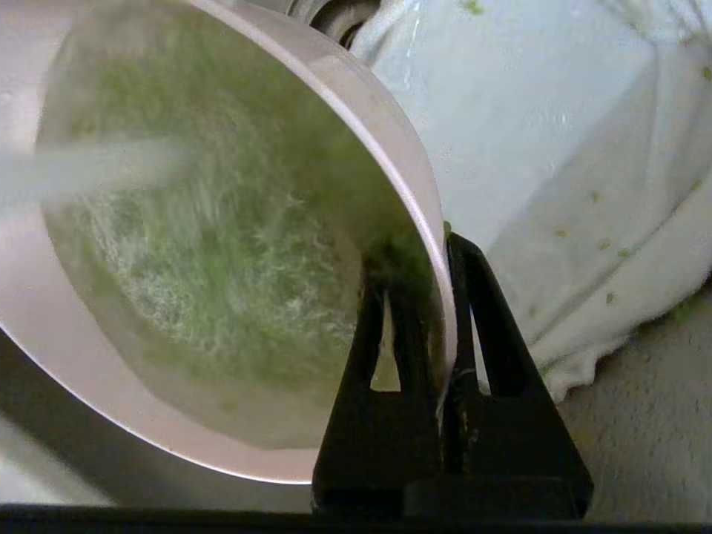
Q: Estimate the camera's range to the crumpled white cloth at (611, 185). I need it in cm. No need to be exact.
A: About 27 centimetres.
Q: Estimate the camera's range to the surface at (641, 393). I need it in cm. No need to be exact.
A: About 28 centimetres.
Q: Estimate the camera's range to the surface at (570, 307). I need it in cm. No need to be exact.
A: About 31 centimetres.
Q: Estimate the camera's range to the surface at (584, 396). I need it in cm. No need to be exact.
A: About 32 centimetres.
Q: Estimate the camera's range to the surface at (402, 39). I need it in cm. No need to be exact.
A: About 29 centimetres.
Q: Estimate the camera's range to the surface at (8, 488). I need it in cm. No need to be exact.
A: About 31 centimetres.
